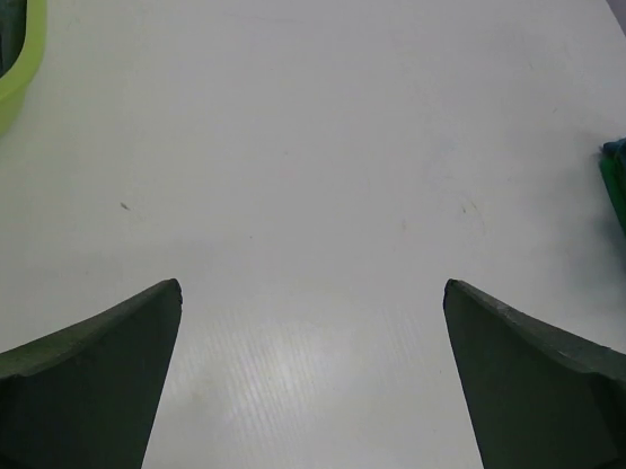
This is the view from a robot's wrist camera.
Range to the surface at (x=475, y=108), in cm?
The camera is 48.2 cm from the surface at (x=475, y=108).

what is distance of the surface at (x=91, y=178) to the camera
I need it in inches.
Maybe 11.6 in.

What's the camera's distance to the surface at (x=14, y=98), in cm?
The surface at (x=14, y=98) sits about 24.8 cm away.

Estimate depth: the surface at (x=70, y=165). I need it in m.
Depth: 0.292 m.

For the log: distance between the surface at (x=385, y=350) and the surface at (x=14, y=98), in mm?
It comes to 290 mm.

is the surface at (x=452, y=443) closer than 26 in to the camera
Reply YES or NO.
YES

